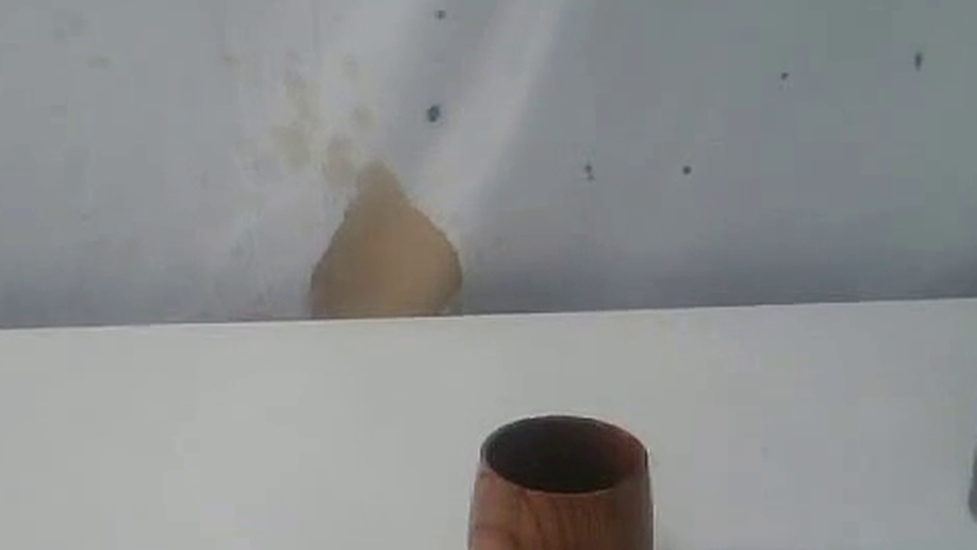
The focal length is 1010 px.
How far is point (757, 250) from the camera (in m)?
0.781
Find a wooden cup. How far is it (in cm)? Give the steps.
Position in the image: (561, 530)
Edge pixels: (468, 532), (652, 532)
Apparent size = 652 − 468 = 184 px
Actual size ≈ 7.0 cm
Depth = focal length × actual size / apparent size = 1010 × 7.0 / 184 = 38.4 cm
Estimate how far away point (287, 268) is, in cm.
77.2
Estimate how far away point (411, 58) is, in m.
0.703
